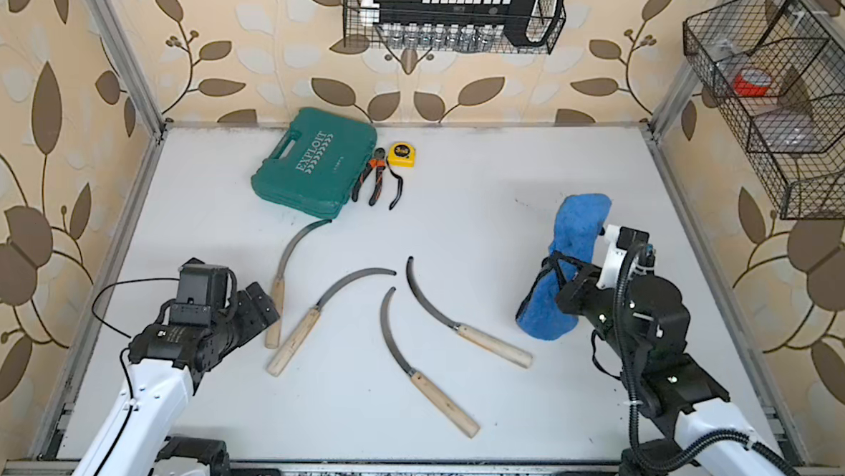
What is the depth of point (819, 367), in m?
0.83
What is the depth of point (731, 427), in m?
0.54
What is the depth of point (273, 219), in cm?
107.5
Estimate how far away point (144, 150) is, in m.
1.25
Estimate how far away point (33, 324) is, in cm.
86.1
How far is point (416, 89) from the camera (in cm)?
119.9
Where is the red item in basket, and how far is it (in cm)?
(752, 81), 82.2 cm
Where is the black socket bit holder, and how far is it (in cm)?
(530, 10), 85.3 cm
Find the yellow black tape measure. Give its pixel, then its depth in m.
(401, 154), 1.147 m
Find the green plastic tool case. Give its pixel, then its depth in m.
(315, 164), 1.091 m
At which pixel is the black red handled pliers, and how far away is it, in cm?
(379, 163), 114.4 cm
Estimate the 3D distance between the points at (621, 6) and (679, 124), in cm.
35.1
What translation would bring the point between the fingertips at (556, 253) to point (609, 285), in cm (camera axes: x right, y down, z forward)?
4.1, 3.1, -9.6
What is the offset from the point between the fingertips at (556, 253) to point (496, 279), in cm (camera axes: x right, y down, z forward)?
-5.8, 7.0, 15.0
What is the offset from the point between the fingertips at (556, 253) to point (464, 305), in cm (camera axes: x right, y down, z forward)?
-12.2, 11.0, 11.8
